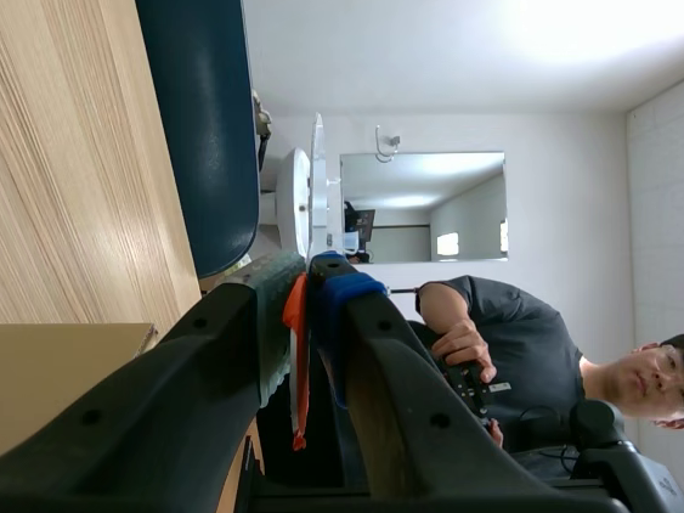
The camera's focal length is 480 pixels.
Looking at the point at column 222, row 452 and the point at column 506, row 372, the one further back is the point at column 506, row 372.
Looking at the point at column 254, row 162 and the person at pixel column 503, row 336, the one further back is the person at pixel column 503, row 336.
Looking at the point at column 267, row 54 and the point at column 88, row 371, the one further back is the point at column 267, row 54.
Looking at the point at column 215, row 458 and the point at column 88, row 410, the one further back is the point at column 215, row 458.
